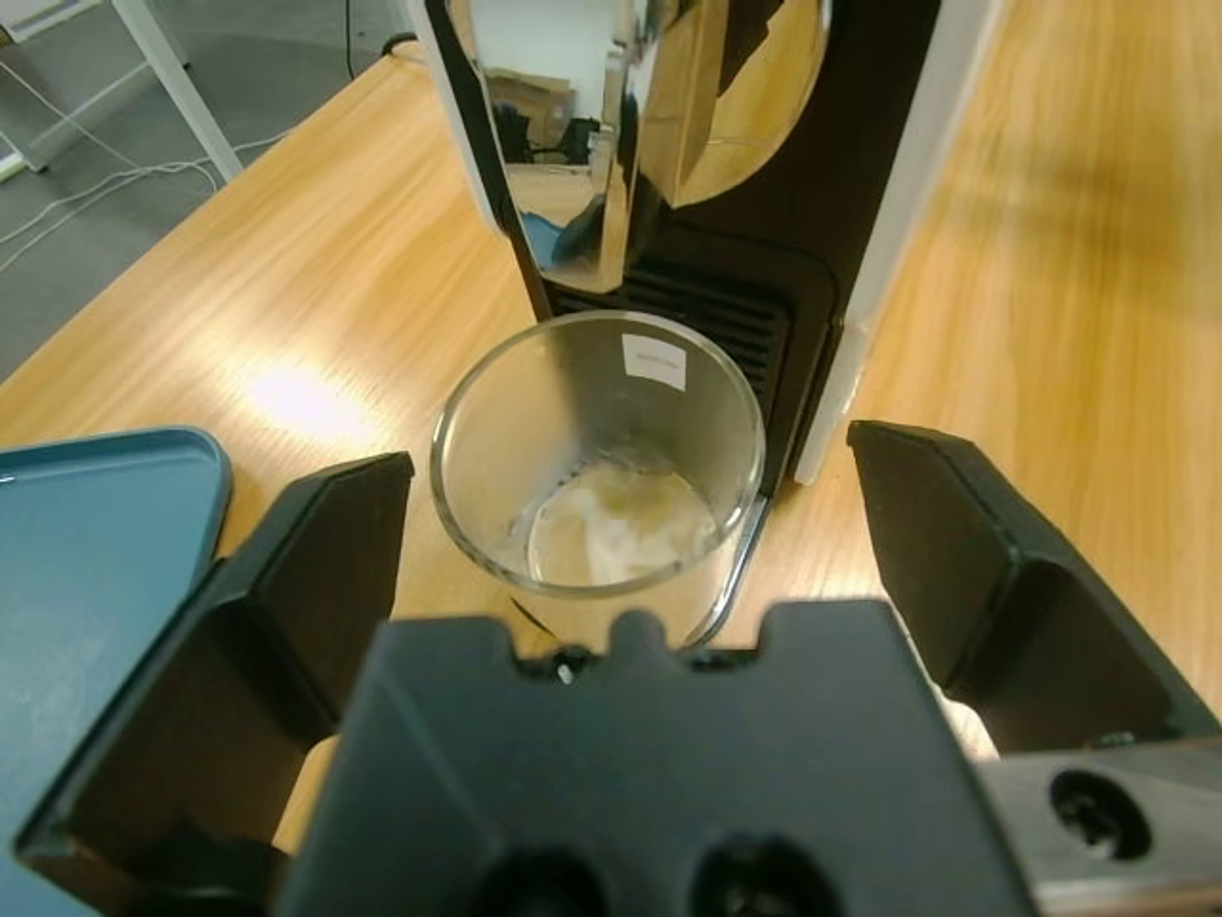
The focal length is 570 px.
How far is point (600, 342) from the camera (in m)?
0.14
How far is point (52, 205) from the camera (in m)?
1.67
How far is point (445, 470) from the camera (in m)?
0.12
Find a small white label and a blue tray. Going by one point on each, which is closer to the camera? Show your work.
Small white label: pixel (652, 358), depth ≈ 14.3 cm
Blue tray: pixel (107, 516), depth ≈ 25.0 cm
Compare the depths: 14.3 < 25.0
Answer: small white label
